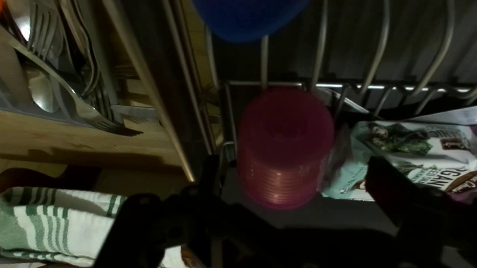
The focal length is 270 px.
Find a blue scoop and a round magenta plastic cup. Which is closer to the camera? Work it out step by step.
Blue scoop: at (240, 19), depth ≈ 12.3 cm
Round magenta plastic cup: at (287, 127), depth ≈ 16.3 cm
Compare the depths: 12.3 < 16.3
Answer: blue scoop
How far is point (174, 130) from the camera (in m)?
0.156
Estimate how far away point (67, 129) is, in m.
0.414
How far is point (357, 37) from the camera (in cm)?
19.3
